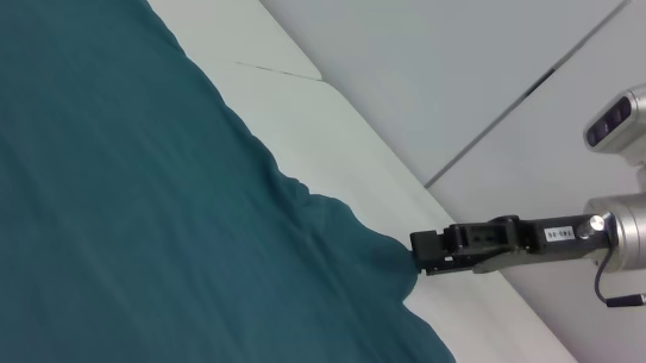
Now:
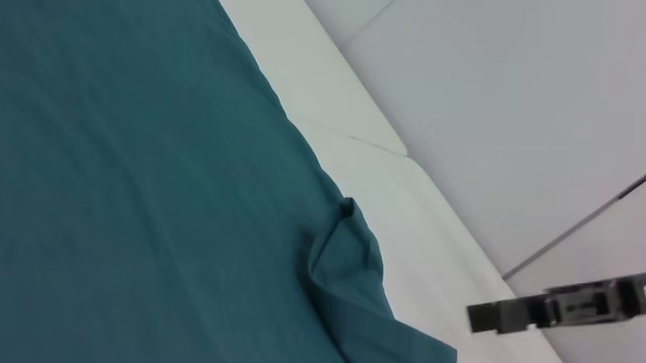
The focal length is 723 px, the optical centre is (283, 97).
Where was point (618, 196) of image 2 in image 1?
[525, 93]
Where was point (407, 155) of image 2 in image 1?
[321, 79]
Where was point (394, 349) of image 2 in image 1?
[314, 273]
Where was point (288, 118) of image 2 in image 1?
[187, 55]
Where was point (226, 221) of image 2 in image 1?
[123, 172]
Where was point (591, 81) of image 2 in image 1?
out of view
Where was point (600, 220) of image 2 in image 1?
[510, 119]
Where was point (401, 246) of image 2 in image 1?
[318, 171]
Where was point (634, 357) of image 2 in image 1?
hidden
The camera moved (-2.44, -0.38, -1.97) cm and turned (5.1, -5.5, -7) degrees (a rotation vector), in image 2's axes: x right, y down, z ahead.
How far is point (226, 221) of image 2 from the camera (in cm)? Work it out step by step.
In image 1: (123, 172)
Lens distortion: small
Corrected for the turn = (123, 172) rotated by (-5.1, 5.5, 7) degrees = (181, 220)
Disparity in x = 181 − 226 = -45 px
Pixels from centre = 181 − 283 = -102 px
Depth = (focal length × move right − pixels from centre × move ahead) / disparity = (723 × (-2.44) − (-102) × (-1.97)) / (-45) = (-1764.12 − 200.94) / (-45) = -1965.06 / (-45) = 43.7 cm
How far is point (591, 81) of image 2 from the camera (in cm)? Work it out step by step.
In image 1: out of view, so can't triangulate
Estimated depth ≈ 79.8 cm
